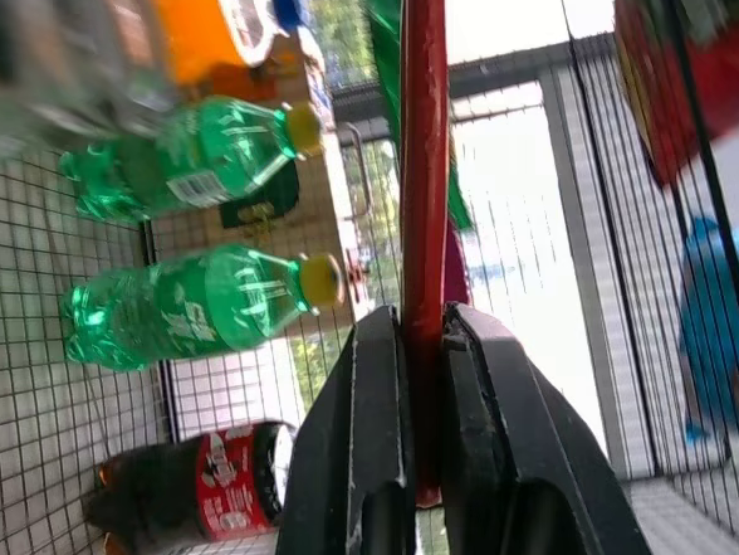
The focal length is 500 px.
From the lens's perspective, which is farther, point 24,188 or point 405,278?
point 24,188

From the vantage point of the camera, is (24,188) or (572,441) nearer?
(572,441)

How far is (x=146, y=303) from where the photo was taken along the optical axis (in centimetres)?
26.7

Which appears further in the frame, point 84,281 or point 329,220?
point 329,220

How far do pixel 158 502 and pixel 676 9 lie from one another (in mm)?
350

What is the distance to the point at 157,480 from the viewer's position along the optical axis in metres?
0.276

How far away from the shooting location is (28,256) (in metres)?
0.266

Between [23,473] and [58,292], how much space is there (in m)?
0.099

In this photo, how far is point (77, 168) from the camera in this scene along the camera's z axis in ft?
1.001

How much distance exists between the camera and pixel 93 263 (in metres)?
0.318

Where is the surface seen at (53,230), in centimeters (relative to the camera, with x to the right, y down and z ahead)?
(-18.4, -2.7, 28.7)

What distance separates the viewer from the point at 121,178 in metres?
0.301

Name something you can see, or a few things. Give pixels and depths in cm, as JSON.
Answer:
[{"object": "opener", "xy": [422, 164], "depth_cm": 7.9}]

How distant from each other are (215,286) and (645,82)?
0.256 metres

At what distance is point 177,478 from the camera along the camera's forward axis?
27.2 cm

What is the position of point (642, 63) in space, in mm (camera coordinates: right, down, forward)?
(148, -116, 266)

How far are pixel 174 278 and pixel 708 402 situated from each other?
323 millimetres

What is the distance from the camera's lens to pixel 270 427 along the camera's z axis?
0.949 feet
